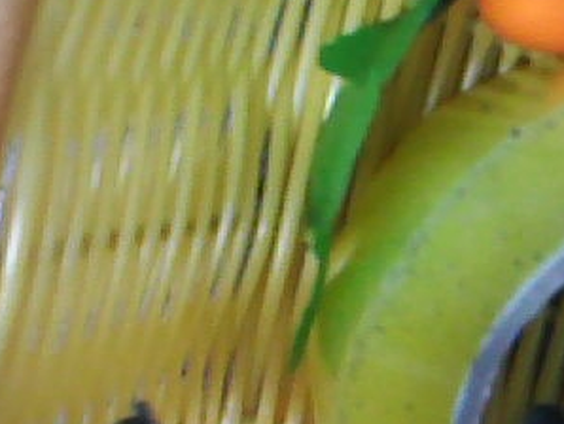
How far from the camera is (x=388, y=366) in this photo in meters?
0.118

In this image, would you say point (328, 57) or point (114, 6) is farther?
point (328, 57)

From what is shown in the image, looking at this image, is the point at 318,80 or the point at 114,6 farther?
the point at 318,80

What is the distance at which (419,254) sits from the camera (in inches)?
4.61

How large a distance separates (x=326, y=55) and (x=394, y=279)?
0.051m

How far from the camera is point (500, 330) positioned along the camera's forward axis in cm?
11.8

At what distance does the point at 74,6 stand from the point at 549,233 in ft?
0.226

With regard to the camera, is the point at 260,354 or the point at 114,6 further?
the point at 260,354

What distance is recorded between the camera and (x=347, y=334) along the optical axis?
0.123 metres

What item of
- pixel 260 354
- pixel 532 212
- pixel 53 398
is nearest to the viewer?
pixel 532 212

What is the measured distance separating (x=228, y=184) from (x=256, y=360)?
0.034m

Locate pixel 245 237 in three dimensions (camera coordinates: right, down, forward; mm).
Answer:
(-6, 4, 160)

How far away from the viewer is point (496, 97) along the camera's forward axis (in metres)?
0.142

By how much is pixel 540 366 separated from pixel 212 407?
0.202 feet

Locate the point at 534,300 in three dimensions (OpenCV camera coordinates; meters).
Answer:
(0.033, 0.011, 0.118)

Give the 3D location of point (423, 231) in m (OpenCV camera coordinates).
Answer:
(0.018, 0.003, 0.117)

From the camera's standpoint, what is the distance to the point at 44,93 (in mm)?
125

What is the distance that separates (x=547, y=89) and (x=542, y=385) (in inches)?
2.62

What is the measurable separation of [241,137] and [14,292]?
0.149ft

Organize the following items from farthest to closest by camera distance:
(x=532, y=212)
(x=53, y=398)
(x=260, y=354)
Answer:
(x=260, y=354), (x=53, y=398), (x=532, y=212)

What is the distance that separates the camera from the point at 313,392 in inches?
5.99

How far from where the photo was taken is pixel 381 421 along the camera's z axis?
0.119 metres

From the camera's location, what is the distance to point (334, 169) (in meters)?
0.157
